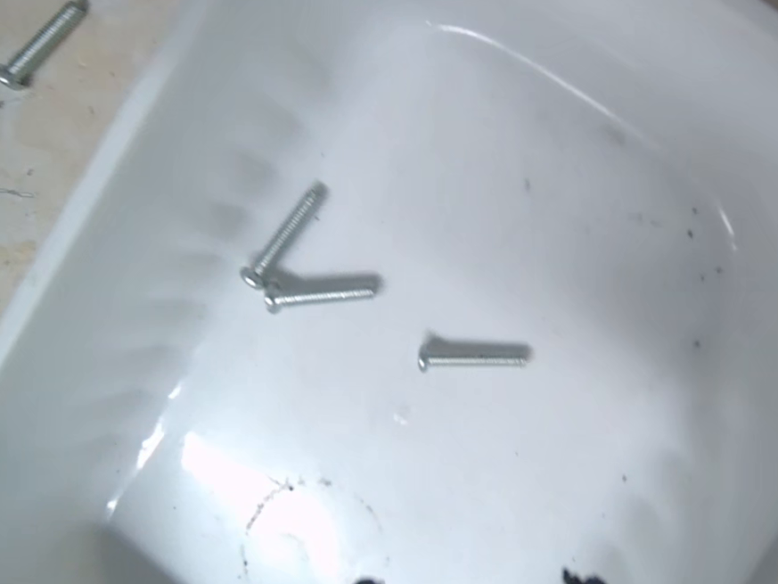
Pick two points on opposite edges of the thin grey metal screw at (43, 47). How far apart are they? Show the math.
True span: about 3.7 cm
Edge pixels: (2, 82), (87, 10)
Span in the image = sqrt((87 - 2)^2 + (82 - 10)^2) = 111 px
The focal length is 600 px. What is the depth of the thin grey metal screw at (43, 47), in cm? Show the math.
Depth = focal length * true span / span in the image = 600 * 3.7 / 111 = 20.0 cm
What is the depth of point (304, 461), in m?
0.19
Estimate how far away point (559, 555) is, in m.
0.18
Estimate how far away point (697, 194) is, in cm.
17.9
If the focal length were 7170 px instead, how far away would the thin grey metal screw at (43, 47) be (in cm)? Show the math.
Depth = focal length * true span / span in the image = 7170 * 3.7 / 111 = 239.0 cm
